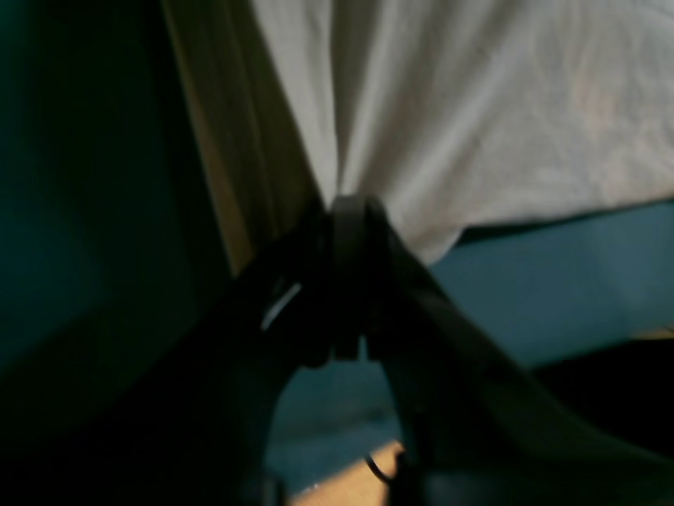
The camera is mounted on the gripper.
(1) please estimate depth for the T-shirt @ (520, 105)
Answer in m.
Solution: 0.16 meters
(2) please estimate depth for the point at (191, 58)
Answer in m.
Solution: 0.11 meters
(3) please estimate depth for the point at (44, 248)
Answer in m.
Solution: 0.10 meters
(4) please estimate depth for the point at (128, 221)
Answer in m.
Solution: 0.11 meters
